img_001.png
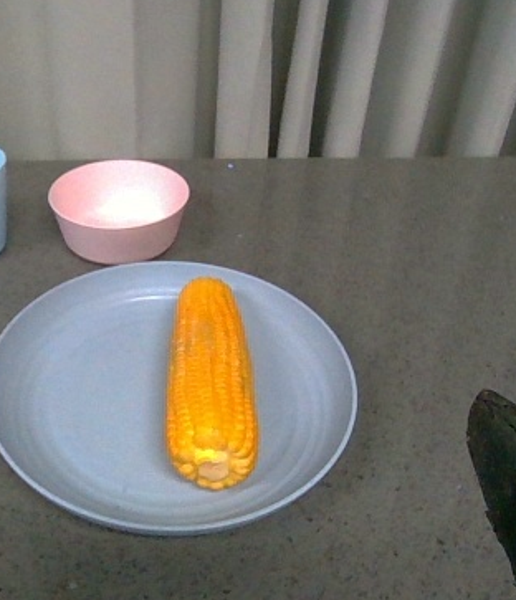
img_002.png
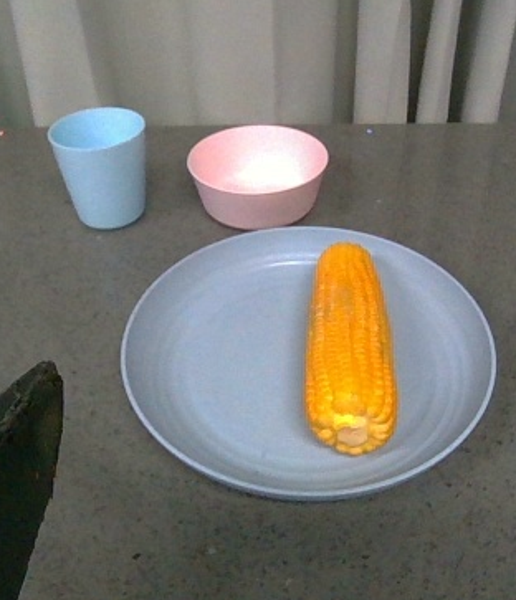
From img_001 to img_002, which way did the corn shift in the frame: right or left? right
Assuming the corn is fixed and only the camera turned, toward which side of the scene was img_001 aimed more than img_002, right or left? right
